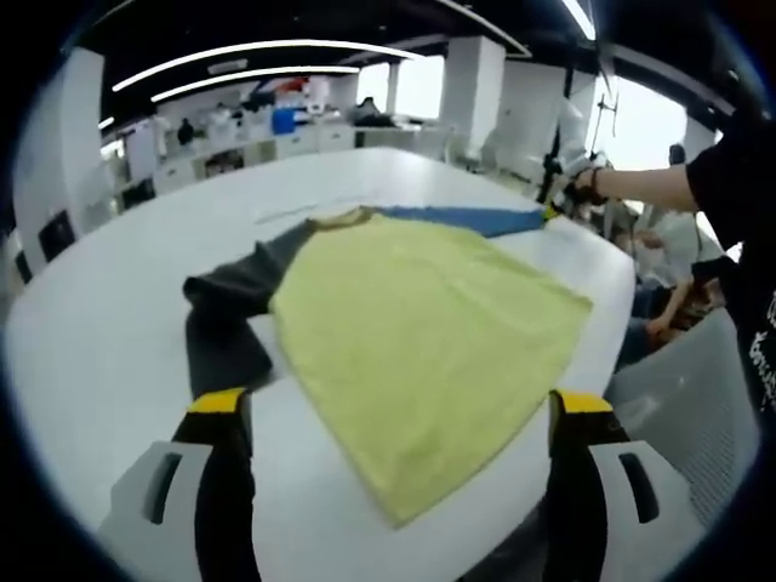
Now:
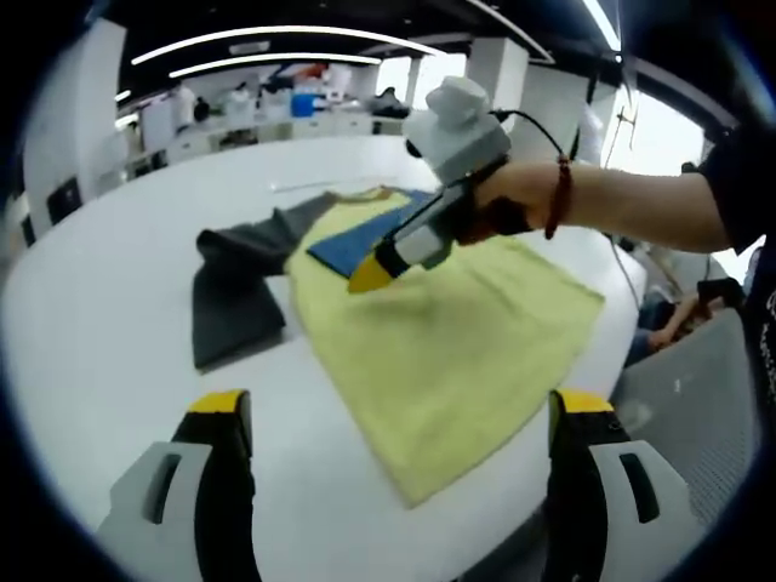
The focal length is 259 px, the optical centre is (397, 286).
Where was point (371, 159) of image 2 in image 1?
[352, 176]
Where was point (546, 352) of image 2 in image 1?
[531, 366]
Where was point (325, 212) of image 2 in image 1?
[306, 242]
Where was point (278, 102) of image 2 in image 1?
[259, 121]
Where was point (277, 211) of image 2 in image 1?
[258, 245]
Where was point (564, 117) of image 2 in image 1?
[545, 111]
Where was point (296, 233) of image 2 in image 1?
[278, 267]
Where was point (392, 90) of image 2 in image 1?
[370, 99]
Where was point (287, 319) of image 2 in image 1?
[274, 359]
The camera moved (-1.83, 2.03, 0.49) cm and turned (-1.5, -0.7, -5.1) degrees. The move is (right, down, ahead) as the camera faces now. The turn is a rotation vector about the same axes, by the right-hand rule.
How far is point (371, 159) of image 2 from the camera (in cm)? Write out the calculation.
Same point in image 1: (352, 176)
Lens distortion: too large to triangulate
Depth ≈ 67.3 cm
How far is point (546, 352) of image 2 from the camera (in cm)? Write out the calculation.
Same point in image 1: (531, 366)
Lens distortion: too large to triangulate
Depth ≈ 21.6 cm
